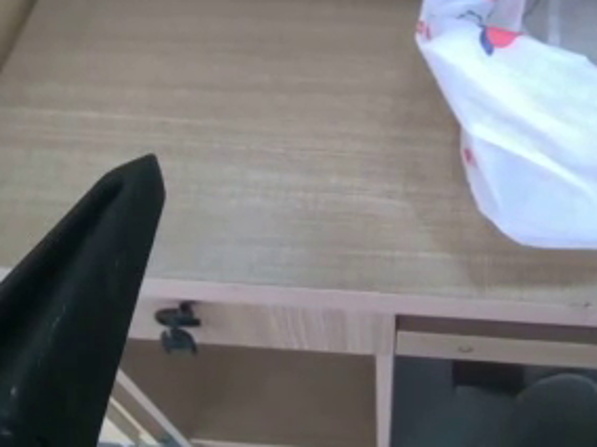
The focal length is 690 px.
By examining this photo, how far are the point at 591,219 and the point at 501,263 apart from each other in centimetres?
6.7

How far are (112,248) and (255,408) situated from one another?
35.86 inches

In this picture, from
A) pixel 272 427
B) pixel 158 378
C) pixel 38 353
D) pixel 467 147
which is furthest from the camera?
pixel 272 427

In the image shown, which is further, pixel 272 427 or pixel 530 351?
pixel 272 427

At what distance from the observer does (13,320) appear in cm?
9.4

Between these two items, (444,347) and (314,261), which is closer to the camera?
(314,261)

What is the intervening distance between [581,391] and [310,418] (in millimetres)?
441

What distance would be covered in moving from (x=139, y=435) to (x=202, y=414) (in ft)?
0.38

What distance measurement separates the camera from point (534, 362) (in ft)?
1.74

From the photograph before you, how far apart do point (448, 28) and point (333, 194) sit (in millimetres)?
133

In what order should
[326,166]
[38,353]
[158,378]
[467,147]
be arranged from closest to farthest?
1. [38,353]
2. [467,147]
3. [326,166]
4. [158,378]

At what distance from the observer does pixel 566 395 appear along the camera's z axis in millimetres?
1064

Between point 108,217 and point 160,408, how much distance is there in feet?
2.53

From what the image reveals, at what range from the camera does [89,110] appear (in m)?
0.52

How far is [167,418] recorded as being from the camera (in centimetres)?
86.3

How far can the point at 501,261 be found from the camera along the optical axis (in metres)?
0.43

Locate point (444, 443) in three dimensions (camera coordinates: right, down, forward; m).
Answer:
(0.225, 0.336, 1.044)

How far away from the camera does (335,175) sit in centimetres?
47.1

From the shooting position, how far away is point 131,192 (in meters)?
0.12

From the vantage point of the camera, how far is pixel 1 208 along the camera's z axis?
1.565 ft

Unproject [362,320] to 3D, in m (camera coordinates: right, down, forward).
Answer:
(0.047, 0.069, 0.492)

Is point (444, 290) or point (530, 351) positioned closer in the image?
point (444, 290)

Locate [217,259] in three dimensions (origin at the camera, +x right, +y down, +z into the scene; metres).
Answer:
(-0.049, 0.023, 0.442)
